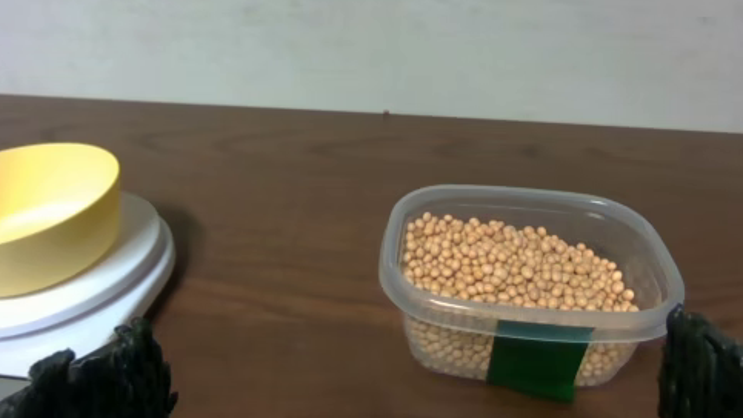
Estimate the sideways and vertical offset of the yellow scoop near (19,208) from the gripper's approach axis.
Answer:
Left by 26.1cm, then down by 7.7cm.
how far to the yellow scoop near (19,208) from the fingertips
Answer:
35.4cm.
